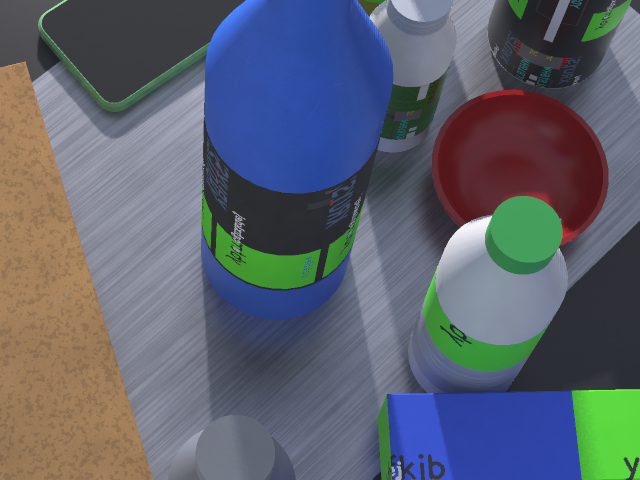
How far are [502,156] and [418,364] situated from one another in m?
0.132

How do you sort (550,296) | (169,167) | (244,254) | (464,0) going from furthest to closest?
(464,0) → (169,167) → (244,254) → (550,296)

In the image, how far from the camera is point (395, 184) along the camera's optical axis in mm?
808

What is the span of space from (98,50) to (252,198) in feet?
0.680

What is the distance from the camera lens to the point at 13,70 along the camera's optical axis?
2.410 feet

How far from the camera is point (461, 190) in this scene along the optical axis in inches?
31.64

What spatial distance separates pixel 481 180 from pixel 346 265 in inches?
3.70

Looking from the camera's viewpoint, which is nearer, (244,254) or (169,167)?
(244,254)

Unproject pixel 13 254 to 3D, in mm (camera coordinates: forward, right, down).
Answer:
(697, -139, 7)

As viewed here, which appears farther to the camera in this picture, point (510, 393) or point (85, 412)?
point (510, 393)

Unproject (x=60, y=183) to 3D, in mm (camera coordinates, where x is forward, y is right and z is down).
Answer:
(713, -120, -26)

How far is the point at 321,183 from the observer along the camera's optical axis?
24.83 inches

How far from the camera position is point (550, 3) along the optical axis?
0.763 metres

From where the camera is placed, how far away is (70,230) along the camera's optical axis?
0.704 metres

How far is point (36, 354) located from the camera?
679 mm

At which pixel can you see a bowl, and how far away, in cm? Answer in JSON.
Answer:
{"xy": [520, 159], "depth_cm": 81.5}

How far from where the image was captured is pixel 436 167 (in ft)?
2.575

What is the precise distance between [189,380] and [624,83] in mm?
292
